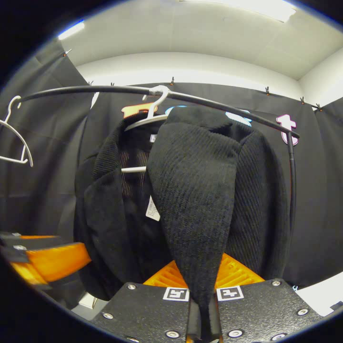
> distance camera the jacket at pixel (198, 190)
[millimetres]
approx. 109 millimetres
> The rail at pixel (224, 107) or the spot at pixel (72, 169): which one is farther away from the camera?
the spot at pixel (72, 169)
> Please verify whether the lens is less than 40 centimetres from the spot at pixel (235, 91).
nope
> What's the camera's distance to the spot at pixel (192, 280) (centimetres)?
approx. 7.3 centimetres
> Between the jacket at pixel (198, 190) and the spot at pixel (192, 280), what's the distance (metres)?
approx. 0.072 metres
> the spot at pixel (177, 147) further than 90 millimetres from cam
yep
